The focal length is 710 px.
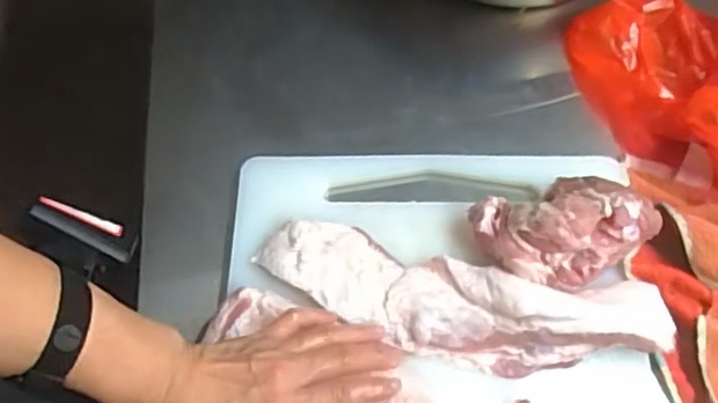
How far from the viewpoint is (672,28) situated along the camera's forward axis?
61.7cm

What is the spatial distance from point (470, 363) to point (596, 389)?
0.324 feet

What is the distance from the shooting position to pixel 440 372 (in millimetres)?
544

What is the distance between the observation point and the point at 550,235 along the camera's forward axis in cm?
51.4

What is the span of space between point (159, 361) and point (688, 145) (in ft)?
1.454

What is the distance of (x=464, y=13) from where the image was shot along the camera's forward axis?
0.711m

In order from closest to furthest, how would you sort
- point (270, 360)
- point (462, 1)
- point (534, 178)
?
point (270, 360)
point (534, 178)
point (462, 1)

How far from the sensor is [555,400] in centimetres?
54.0

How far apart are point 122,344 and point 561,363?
0.316m

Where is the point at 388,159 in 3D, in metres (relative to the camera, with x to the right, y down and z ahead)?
(0.027, -0.038, 0.629)

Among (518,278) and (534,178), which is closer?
(518,278)

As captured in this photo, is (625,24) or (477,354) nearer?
(477,354)

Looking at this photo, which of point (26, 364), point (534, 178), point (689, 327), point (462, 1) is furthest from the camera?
point (462, 1)

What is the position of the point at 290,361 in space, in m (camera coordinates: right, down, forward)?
(-0.046, 0.108, 0.490)

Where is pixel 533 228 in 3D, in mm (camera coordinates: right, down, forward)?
(129, 20, 518)

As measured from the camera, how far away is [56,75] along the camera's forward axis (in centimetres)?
79.2

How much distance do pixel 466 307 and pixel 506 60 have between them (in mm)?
305

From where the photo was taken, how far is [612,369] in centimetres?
54.4

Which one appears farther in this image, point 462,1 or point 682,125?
point 462,1

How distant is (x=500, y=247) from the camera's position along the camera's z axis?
0.536 meters

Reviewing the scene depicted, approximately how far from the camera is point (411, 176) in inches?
24.58

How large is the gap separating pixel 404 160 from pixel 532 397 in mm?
225
